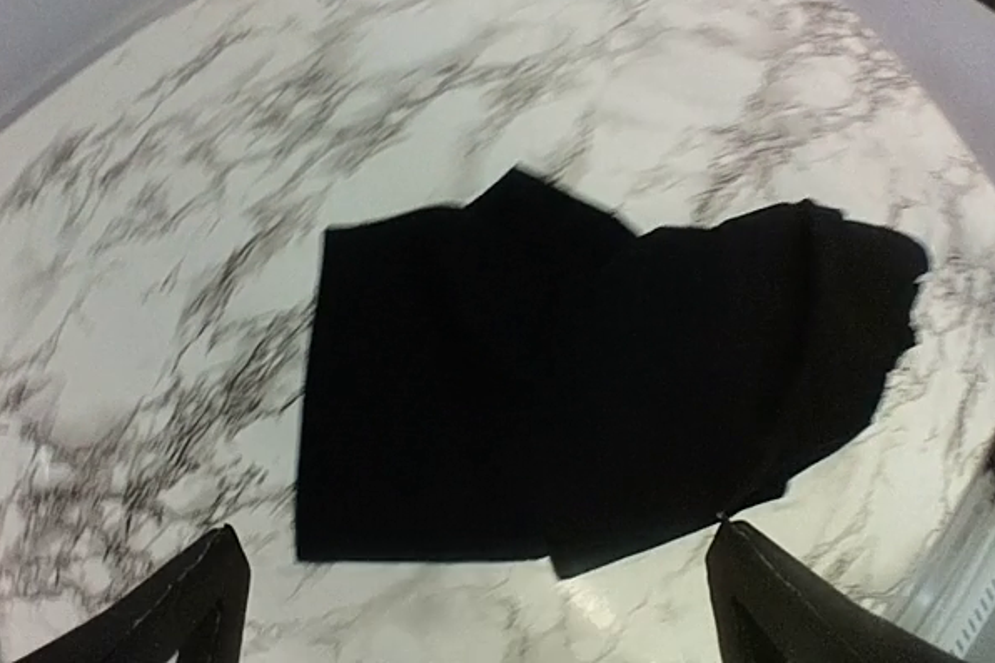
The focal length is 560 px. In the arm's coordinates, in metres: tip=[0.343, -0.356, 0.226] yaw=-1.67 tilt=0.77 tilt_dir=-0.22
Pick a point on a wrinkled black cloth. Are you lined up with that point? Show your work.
Wrinkled black cloth: pixel (541, 379)
Where the gripper would land, going straight down: (436, 497)
Offset right in the picture ≈ 0.062 m
Offset up in the picture ≈ 0.066 m
Picture right, in the arm's axes = (cos(yaw), sin(yaw)) = (cos(-1.67), sin(-1.67)) = (-0.099, -0.995)
Picture up, in the arm's axes = (-sin(yaw), cos(yaw)) = (0.995, -0.099)
Move = offset right × picture right + offset up × picture up = 0.062 × (-0.099, -0.995) + 0.066 × (0.995, -0.099) = (0.060, -0.068) m
Goal = tip + move = (0.343, -0.356) + (0.060, -0.068) = (0.403, -0.424) m
Distance to move = √(0.060² + (-0.068)²) = 0.091 m
Lined up (within 0.02 m)? 0.091 ≥ 0.02, so no
